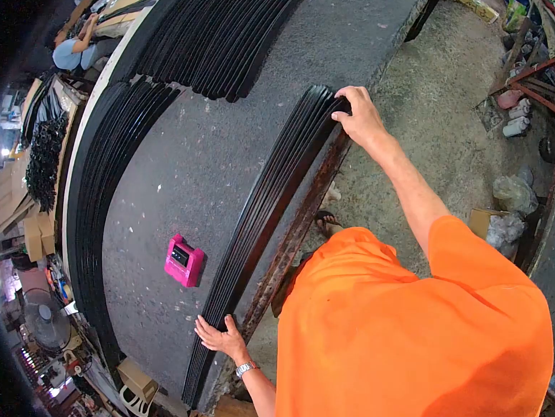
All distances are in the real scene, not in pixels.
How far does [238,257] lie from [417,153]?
1166 mm

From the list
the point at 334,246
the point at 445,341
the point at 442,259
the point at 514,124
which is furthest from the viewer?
the point at 514,124

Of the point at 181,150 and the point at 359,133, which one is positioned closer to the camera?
the point at 359,133

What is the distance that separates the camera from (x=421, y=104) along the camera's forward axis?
3.442 feet

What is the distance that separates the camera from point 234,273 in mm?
500

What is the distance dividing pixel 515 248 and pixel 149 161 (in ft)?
6.280

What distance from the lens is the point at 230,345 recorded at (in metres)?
0.496

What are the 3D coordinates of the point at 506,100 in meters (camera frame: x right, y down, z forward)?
(1.521, -0.800, 0.746)

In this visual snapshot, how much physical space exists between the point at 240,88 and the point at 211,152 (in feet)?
0.552

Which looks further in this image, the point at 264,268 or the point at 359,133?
the point at 264,268

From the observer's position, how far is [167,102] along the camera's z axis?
54.2cm

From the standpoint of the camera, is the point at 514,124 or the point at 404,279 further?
the point at 514,124

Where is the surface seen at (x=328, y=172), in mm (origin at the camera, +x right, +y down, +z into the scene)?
(109, -79, 467)

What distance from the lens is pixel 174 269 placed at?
52.4cm

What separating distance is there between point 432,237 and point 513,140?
163.7 centimetres

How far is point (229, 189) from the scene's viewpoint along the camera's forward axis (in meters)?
0.503

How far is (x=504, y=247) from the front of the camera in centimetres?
80.1

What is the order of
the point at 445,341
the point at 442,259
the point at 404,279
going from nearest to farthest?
1. the point at 445,341
2. the point at 442,259
3. the point at 404,279

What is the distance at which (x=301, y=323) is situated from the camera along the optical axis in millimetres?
316

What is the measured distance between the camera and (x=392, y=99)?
3.587 ft

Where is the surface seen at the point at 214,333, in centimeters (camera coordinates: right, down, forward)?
(-18.5, 32.9, 51.3)

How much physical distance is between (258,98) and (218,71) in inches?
5.65

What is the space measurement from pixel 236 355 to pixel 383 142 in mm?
593
